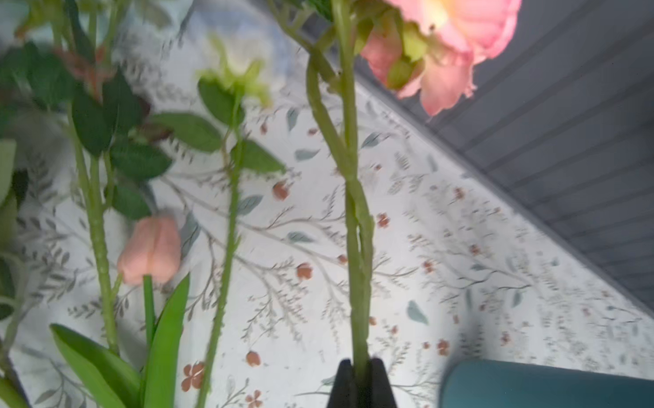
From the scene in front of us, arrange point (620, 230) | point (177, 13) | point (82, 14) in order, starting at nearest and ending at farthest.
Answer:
point (82, 14) → point (177, 13) → point (620, 230)

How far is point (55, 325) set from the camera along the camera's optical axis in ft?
0.569

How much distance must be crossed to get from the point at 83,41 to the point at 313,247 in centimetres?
21.3

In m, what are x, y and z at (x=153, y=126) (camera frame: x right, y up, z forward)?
(-0.132, 0.056, 0.247)

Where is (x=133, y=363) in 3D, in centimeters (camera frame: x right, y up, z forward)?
(-12.3, -9.6, 20.6)

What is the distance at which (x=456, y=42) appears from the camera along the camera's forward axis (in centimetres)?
7.7

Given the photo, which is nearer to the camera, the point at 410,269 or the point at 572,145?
the point at 410,269

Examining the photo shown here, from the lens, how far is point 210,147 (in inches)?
10.76

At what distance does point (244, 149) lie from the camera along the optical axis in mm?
284

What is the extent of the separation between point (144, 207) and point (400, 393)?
0.260 m

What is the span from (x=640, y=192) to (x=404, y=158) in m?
0.361

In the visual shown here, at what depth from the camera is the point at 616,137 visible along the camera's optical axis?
1.138 ft

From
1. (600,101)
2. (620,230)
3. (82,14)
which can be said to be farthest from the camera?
(620,230)

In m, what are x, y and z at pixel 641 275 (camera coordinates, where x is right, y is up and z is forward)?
(0.617, -0.131, 0.517)

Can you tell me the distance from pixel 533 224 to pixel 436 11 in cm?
50.3

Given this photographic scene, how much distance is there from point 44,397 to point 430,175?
0.387m

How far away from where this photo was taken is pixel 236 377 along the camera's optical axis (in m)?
0.225

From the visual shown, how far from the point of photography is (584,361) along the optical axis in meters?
0.399

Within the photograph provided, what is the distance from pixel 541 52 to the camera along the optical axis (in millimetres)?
313

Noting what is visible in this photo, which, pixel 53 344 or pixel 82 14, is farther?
pixel 82 14

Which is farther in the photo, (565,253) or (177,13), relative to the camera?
(565,253)

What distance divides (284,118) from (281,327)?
0.628ft

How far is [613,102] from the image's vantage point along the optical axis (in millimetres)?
319
